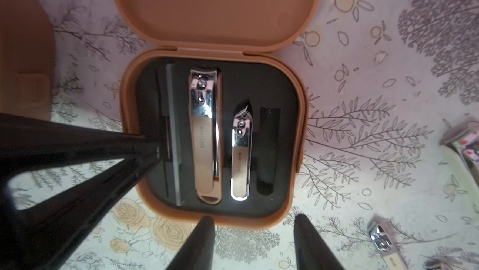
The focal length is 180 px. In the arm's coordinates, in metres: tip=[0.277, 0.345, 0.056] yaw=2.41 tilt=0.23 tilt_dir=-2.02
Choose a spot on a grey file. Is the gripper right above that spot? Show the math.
Grey file: at (173, 133)
Where the gripper would land: (257, 190)
Offset right in the picture ~ -0.053 m
Offset up in the picture ~ 0.038 m
Picture right, in the arm's axes = (cos(yaw), sin(yaw)) = (cos(2.41), sin(2.41)) = (-0.744, 0.668)
Picture up, in the arm's axes = (-sin(yaw), cos(yaw)) = (-0.668, -0.744)
Move = offset right * picture right + offset up * picture up = -0.053 * (-0.744, 0.668) + 0.038 * (-0.668, -0.744) = (0.014, -0.064) m
New position = tip + move = (0.277, 0.345) + (0.014, -0.064) = (0.291, 0.281) m
Distance to move = sqrt(0.014**2 + (-0.064)**2) = 0.066 m
Lined up (within 0.02 m)? 0.066 >= 0.02, so no
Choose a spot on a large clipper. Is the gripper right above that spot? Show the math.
Large clipper: at (205, 133)
Where the gripper would land: (257, 190)
Offset right in the picture ~ -0.032 m
Offset up in the picture ~ 0.040 m
Picture right, in the arm's axes = (cos(yaw), sin(yaw)) = (cos(2.41), sin(2.41)) = (-0.744, 0.668)
Picture up, in the arm's axes = (-sin(yaw), cos(yaw)) = (-0.668, -0.744)
Move = offset right * picture right + offset up * picture up = -0.032 * (-0.744, 0.668) + 0.040 * (-0.668, -0.744) = (-0.003, -0.051) m
New position = tip + move = (0.277, 0.345) + (-0.003, -0.051) = (0.274, 0.294) m
Distance to move = sqrt((-0.003)**2 + (-0.051)**2) = 0.051 m
Lined up (within 0.02 m)? 0.051 >= 0.02, so no
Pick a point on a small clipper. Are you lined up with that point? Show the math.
Small clipper: at (241, 156)
Where the gripper would land: (257, 190)
Offset right in the picture ~ -0.011 m
Offset up in the picture ~ 0.025 m
Picture right, in the arm's axes = (cos(yaw), sin(yaw)) = (cos(2.41), sin(2.41)) = (-0.744, 0.668)
Picture up, in the arm's axes = (-sin(yaw), cos(yaw)) = (-0.668, -0.744)
Move = offset right * picture right + offset up * picture up = -0.011 * (-0.744, 0.668) + 0.025 * (-0.668, -0.744) = (-0.009, -0.026) m
New position = tip + move = (0.277, 0.345) + (-0.009, -0.026) = (0.268, 0.319) m
Distance to move = sqrt((-0.009)**2 + (-0.026)**2) = 0.028 m
Lined up (within 0.02 m)? 0.028 >= 0.02, so no
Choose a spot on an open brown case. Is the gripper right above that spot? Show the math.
Open brown case: at (215, 7)
Where the gripper would land: (257, 190)
Offset right in the picture ~ -0.024 m
Offset up in the picture ~ 0.106 m
Picture right, in the arm's axes = (cos(yaw), sin(yaw)) = (cos(2.41), sin(2.41)) = (-0.744, 0.668)
Picture up, in the arm's axes = (-sin(yaw), cos(yaw)) = (-0.668, -0.744)
Move = offset right * picture right + offset up * picture up = -0.024 * (-0.744, 0.668) + 0.106 * (-0.668, -0.744) = (-0.053, -0.095) m
New position = tip + move = (0.277, 0.345) + (-0.053, -0.095) = (0.224, 0.250) m
Distance to move = sqrt((-0.053)**2 + (-0.095)**2) = 0.109 m
Lined up (within 0.02 m)? 0.109 >= 0.02, so no
